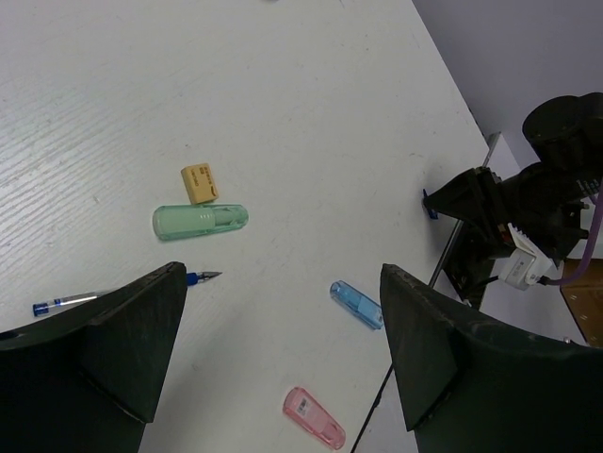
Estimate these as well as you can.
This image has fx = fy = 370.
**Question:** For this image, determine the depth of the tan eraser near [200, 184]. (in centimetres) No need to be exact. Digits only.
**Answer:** 32

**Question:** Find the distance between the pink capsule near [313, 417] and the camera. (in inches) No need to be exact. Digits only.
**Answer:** 14

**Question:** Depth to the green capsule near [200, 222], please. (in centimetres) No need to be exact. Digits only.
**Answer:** 31

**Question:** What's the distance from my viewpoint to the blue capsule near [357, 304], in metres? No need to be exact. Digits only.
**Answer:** 0.41

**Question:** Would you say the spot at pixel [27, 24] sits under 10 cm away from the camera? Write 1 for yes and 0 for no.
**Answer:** 0

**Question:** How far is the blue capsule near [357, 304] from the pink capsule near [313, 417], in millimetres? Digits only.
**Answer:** 125

